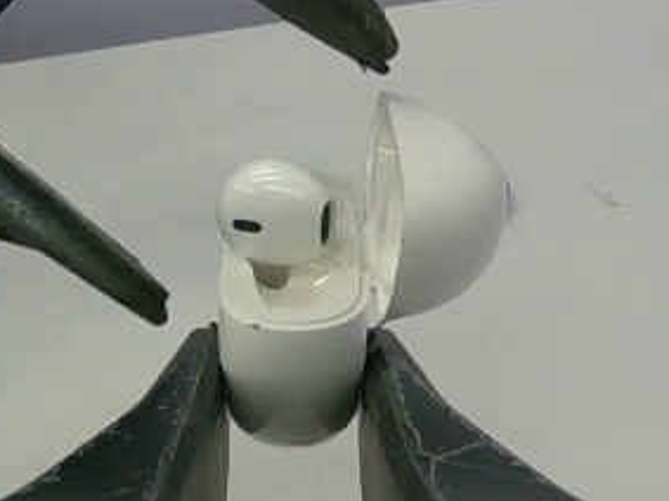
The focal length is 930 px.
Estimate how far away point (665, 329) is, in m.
0.52
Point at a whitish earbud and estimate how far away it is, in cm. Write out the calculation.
Pixel: (275, 213)
Opposite edges: (218, 212), (334, 212)
Apparent span = 334 - 218 = 116 px
Actual span: about 1.6 cm
Distance from the camera = focal length * actual span / apparent span = 930 * 1.6 / 116 = 12.8 cm
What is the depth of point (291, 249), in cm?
12.7
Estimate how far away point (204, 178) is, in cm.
62.0
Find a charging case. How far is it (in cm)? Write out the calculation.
Pixel: (417, 232)
Opposite edges: (227, 402), (469, 133)
Apparent span = sqrt((469 - 227)^2 + (402 - 133)^2) = 362 px
Actual span: about 5.0 cm
Distance from the camera = focal length * actual span / apparent span = 930 * 5.0 / 362 = 12.8 cm
